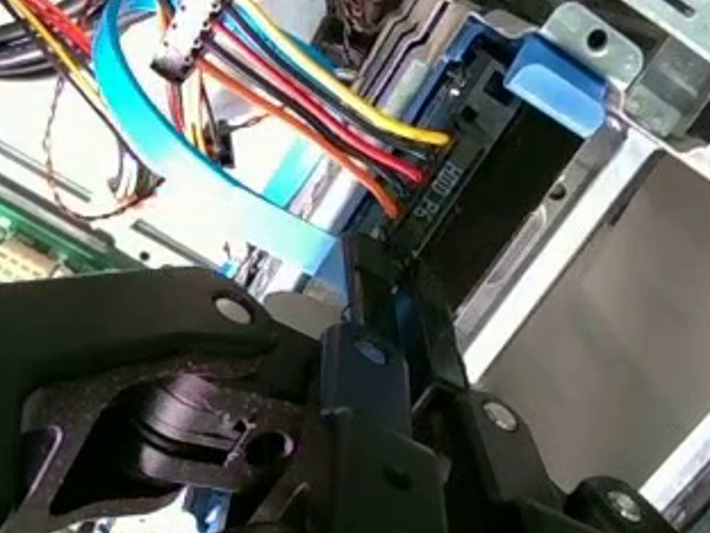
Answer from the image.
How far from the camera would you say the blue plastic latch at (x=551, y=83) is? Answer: 14 cm
